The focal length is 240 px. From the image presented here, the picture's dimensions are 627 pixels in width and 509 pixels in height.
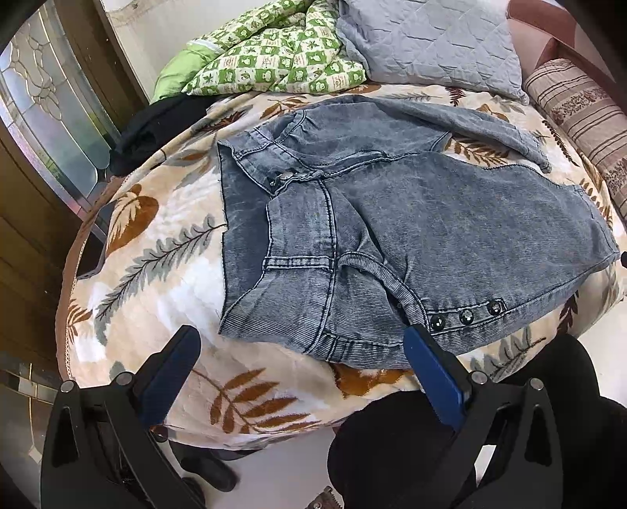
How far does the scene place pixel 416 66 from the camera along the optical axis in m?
0.40

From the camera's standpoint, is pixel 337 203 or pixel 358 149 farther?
pixel 358 149

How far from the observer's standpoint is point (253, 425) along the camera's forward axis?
16.9 centimetres

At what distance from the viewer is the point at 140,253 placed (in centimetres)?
26.6

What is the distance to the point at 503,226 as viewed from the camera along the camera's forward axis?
0.19m

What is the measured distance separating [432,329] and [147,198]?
0.39 meters

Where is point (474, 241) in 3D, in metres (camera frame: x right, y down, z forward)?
(0.165, -0.014, 0.189)

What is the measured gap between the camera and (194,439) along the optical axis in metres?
0.17

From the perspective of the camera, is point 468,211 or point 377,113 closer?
point 468,211

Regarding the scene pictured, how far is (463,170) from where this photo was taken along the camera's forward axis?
0.23 metres

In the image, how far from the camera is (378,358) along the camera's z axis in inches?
6.09

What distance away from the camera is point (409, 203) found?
21.9cm

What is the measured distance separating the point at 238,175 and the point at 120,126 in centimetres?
70.8

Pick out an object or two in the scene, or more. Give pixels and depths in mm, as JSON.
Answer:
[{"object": "bed", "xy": [148, 251], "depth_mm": 266}, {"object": "pants", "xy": [411, 219], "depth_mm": 208}]

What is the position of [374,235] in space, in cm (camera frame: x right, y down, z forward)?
(6.2, -1.8, 20.3)

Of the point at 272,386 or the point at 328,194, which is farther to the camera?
the point at 328,194

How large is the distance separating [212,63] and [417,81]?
50.2 centimetres

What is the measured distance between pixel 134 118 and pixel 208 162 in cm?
36.9
